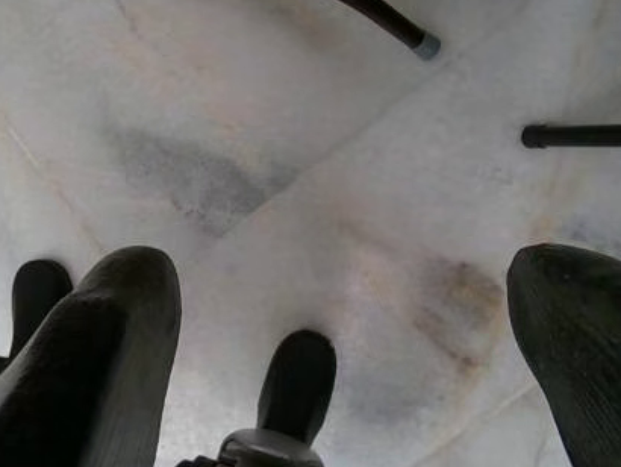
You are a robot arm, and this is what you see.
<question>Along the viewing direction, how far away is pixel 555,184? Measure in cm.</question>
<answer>65.9</answer>
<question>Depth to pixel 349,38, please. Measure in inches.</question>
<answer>26.1</answer>
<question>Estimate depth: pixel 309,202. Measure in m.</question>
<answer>0.660</answer>
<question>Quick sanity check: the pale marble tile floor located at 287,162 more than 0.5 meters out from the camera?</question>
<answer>Yes.</answer>
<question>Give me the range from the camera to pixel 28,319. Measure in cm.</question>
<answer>63.7</answer>
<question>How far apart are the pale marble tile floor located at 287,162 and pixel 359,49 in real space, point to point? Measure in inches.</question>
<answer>5.7</answer>
